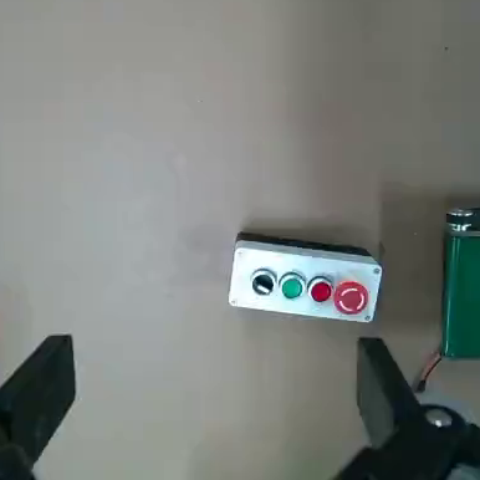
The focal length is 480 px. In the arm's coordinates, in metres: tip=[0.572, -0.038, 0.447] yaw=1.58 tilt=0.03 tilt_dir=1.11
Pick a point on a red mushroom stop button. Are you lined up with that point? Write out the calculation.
Red mushroom stop button: at (351, 296)
Spot straight below the gripper: (233, 178)
Error right in the picture ~ 0.131 m
Error up in the picture ~ -0.123 m
Picture right, in the arm's axes = (cos(yaw), sin(yaw)) = (cos(1.58), sin(1.58)) = (-0.009, 1.000)
Picture up, in the arm's axes = (-sin(yaw), cos(yaw)) = (-1.000, -0.009)
Move = error right * picture right + error up * picture up = 0.131 * (-0.009, 1.000) + (-0.123) * (-1.000, -0.009) = (0.122, 0.132) m
New position = tip + move = (0.572, -0.038) + (0.122, 0.132) = (0.694, 0.094) m
Length of the move = sqrt(0.122**2 + 0.132**2) = 0.180 m
Lined up (within 0.02 m)? 0.180 >= 0.02, so no
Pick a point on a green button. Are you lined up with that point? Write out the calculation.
Green button: at (290, 286)
Spot straight below the gripper: (233, 178)
Error right in the picture ~ 0.064 m
Error up in the picture ~ -0.115 m
Picture right, in the arm's axes = (cos(yaw), sin(yaw)) = (cos(1.58), sin(1.58)) = (-0.009, 1.000)
Picture up, in the arm's axes = (-sin(yaw), cos(yaw)) = (-1.000, -0.009)
Move = error right * picture right + error up * picture up = 0.064 * (-0.009, 1.000) + (-0.115) * (-1.000, -0.009) = (0.114, 0.065) m
New position = tip + move = (0.572, -0.038) + (0.114, 0.065) = (0.686, 0.027) m
Length of the move = sqrt(0.114**2 + 0.065**2) = 0.131 m
Lined up (within 0.02 m)? 0.131 >= 0.02, so no
